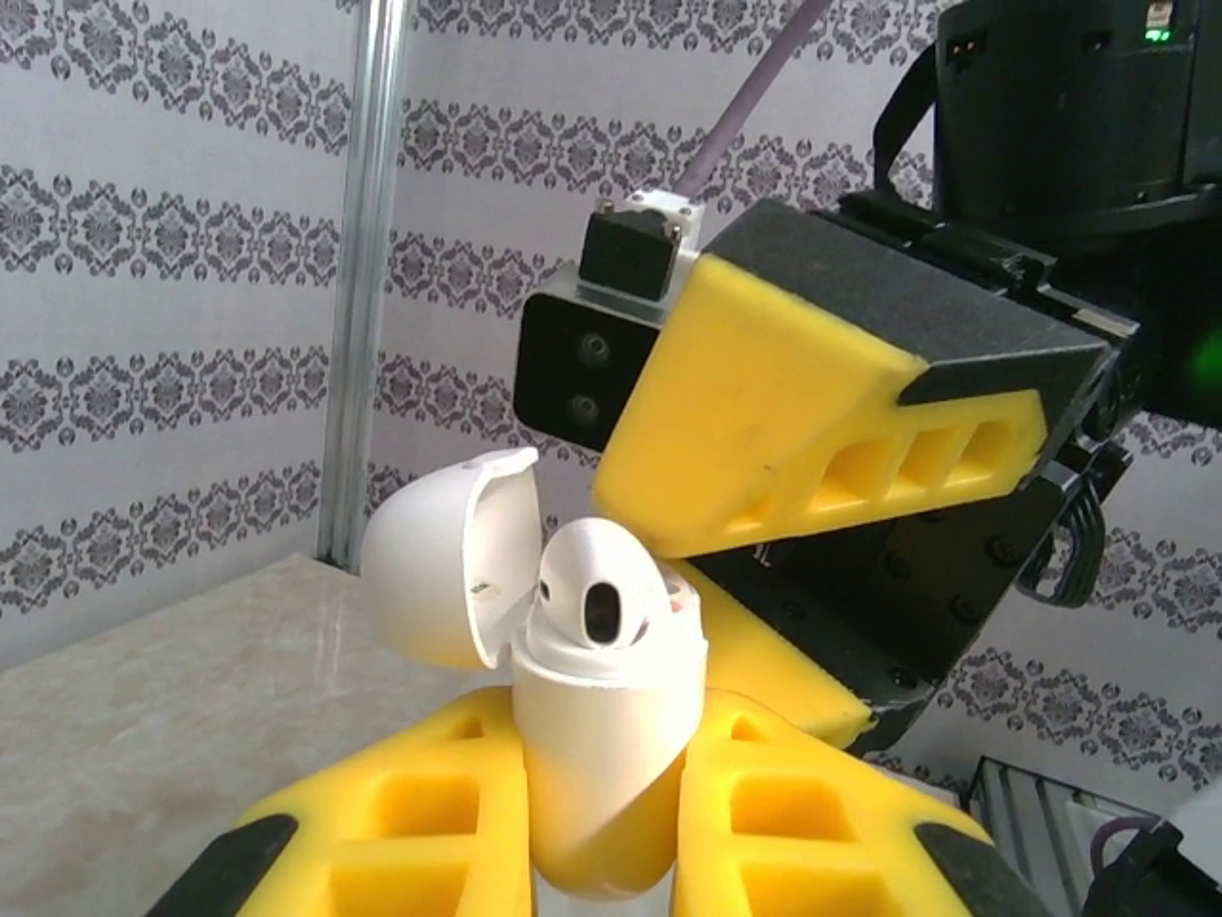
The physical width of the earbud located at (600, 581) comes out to 0.012m.
